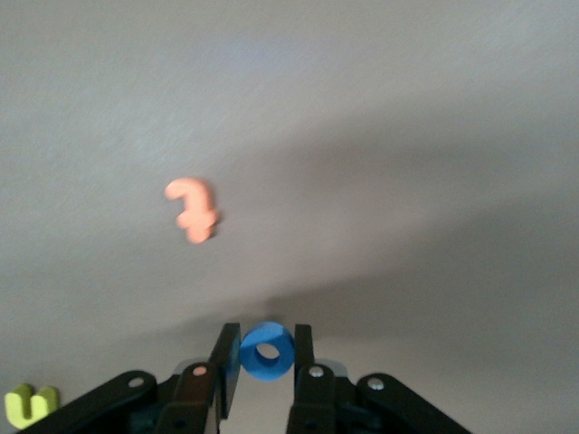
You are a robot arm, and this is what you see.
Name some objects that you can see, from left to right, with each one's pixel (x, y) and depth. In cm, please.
yellow foam letter: [23, 408], 19.8 cm
orange foam letter: [198, 219], 16.4 cm

